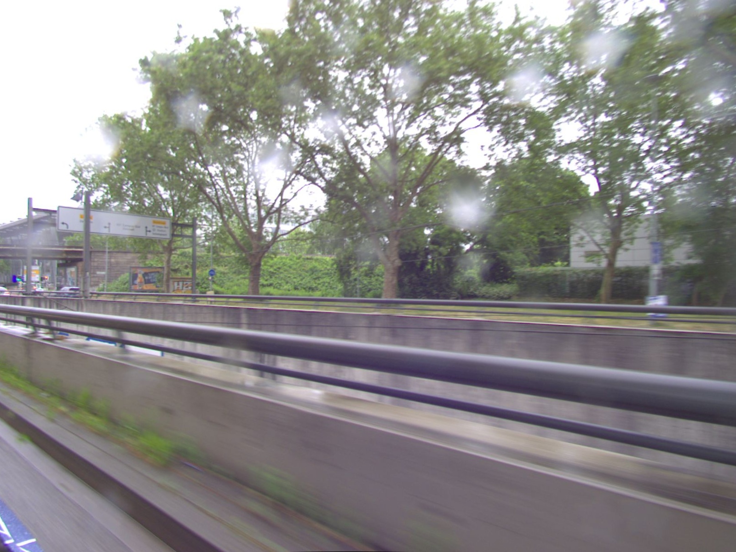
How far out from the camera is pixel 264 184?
35.0 m

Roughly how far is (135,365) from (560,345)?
1928 cm

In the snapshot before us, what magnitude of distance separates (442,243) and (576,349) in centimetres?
3037

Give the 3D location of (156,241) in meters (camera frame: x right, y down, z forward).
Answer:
(-22.21, -3.56, 47.37)

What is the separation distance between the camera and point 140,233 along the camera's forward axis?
38.9m

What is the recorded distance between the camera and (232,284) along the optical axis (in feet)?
191

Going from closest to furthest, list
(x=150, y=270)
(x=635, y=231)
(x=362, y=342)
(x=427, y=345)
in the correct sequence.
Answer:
(x=427, y=345), (x=362, y=342), (x=635, y=231), (x=150, y=270)

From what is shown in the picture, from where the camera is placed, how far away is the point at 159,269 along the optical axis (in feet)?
175

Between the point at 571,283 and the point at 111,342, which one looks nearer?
the point at 111,342

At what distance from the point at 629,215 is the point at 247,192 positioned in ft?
109

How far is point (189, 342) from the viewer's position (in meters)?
18.2

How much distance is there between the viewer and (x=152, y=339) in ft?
66.1

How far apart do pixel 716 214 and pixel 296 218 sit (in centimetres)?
3198

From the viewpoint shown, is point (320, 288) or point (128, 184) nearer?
point (128, 184)

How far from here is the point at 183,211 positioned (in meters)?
45.2

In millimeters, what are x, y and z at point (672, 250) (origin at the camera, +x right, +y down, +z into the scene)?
(23856, -1928, 36896)

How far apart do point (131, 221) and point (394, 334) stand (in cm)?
3410

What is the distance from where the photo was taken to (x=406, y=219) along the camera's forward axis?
34453 mm

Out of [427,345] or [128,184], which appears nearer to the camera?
[427,345]

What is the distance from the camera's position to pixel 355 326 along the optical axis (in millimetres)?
12695

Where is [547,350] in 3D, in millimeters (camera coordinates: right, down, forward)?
(3624, 1471, 9445)

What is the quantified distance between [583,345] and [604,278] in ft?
105

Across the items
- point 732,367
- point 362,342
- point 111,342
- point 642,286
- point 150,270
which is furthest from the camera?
point 150,270
